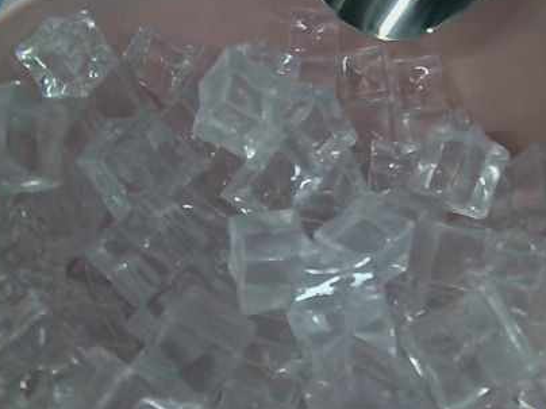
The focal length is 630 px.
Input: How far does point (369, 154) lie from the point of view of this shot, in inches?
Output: 9in.
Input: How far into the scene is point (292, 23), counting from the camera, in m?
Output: 0.23m.
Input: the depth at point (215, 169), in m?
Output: 0.21m.
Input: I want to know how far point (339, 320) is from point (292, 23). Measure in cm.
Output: 12cm.
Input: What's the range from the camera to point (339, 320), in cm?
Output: 16cm.
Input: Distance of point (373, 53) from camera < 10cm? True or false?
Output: False.
